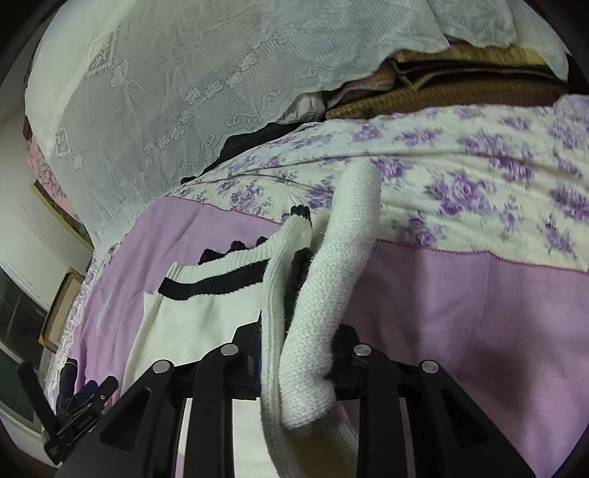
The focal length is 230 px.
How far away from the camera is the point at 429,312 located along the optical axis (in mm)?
142

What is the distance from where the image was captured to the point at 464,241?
0.157 metres

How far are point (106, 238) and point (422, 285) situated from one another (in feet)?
3.684

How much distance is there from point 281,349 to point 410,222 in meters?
0.175

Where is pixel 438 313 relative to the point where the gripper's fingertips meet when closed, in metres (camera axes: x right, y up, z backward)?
(0.102, -0.010, -0.009)

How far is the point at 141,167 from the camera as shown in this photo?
0.593 metres

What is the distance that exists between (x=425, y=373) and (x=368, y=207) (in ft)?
0.286

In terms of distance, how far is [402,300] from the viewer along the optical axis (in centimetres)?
15.8

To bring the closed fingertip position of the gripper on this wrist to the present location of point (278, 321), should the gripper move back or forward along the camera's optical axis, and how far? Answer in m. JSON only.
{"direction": "back", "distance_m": 0.031}

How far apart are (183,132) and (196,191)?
0.203 metres

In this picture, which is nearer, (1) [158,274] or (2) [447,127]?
(2) [447,127]

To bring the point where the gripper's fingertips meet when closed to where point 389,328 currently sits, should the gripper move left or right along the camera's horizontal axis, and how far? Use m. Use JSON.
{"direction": "right", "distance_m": 0.066}

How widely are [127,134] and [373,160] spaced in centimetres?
71.3

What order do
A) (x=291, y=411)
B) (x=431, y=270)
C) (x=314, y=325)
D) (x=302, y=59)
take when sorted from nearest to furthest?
1. (x=291, y=411)
2. (x=314, y=325)
3. (x=431, y=270)
4. (x=302, y=59)

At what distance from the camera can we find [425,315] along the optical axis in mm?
142

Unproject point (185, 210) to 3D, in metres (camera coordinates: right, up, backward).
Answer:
(-0.244, 0.087, -0.451)

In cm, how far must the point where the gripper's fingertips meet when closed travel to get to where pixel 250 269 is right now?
11.4

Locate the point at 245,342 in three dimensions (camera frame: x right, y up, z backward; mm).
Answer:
(-21, -38, -87)

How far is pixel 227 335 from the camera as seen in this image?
194 mm

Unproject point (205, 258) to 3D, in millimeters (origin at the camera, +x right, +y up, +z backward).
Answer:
(-128, -12, -301)

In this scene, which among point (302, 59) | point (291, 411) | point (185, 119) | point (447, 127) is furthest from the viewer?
point (185, 119)

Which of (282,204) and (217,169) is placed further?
(217,169)

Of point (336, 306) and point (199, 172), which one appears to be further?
point (199, 172)

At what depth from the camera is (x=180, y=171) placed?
0.617m

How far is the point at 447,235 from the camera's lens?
17.0cm

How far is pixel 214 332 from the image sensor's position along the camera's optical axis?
0.202 metres

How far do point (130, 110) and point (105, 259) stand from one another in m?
0.607
